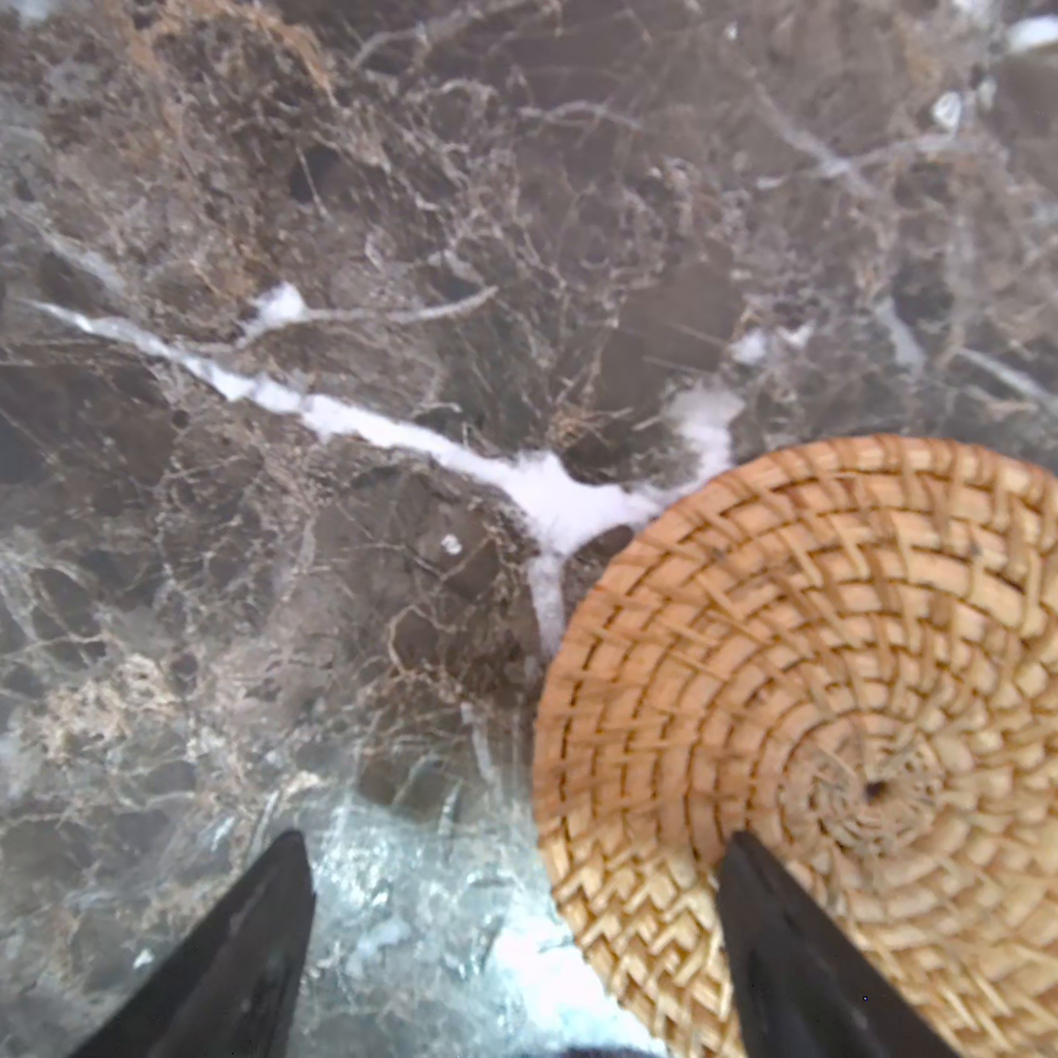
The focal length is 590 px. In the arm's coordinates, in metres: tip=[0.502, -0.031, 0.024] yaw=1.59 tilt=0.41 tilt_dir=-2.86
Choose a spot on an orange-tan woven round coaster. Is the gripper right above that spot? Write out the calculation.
Orange-tan woven round coaster: at (970, 697)
Going straight down, the gripper lands at: (513, 825)
Error right in the picture ≈ 0.071 m
Error up in the picture ≈ 0.027 m
Picture right, in the arm's axes = (cos(yaw), sin(yaw)) = (cos(1.59), sin(1.59)) = (-0.019, 1.000)
Picture up, in the arm's axes = (-sin(yaw), cos(yaw)) = (-1.000, -0.019)
Move = error right · picture right + error up · picture up = 0.071 · (-0.019, 1.000) + 0.027 · (-1.000, -0.019) = (-0.028, 0.070) m
Goal = tip + move = (0.502, -0.031) + (-0.028, 0.070) = (0.474, 0.039) m
Distance to move = √((-0.028)² + 0.070²) = 0.075 m
Lined up (within 0.02 m)? 0.075 ≥ 0.02, so no
